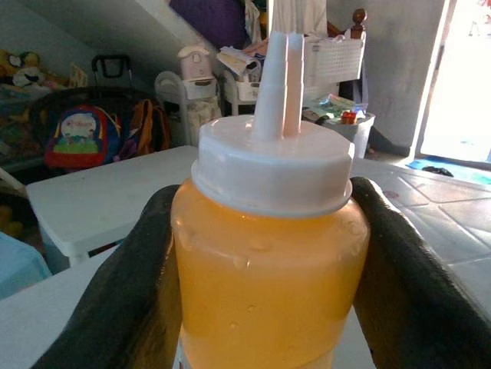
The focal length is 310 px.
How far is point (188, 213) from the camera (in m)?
0.067
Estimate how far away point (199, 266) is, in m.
0.063
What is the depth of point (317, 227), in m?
0.064
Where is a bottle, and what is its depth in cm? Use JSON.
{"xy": [271, 234], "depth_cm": 6.1}
